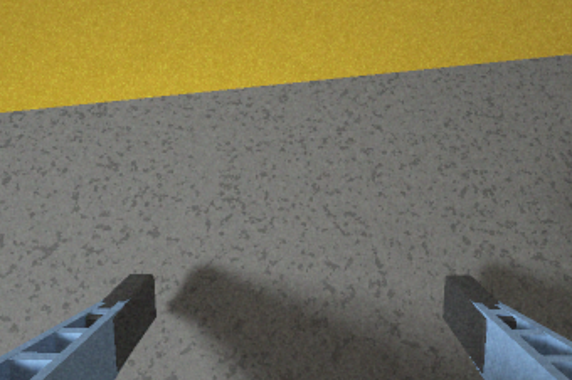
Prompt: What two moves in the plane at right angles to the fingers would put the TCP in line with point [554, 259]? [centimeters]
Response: Right by 10.3 centimeters, up by 0.0 centimeters.

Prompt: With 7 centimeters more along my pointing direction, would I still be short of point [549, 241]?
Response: No.

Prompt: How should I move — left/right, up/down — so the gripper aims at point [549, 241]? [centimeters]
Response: Right by 10.3 centimeters, up by 0.6 centimeters.

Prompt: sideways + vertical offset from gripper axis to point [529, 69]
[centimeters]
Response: Right by 12.5 centimeters, up by 8.2 centimeters.

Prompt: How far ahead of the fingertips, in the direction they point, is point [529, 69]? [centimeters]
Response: 10.3 centimeters.

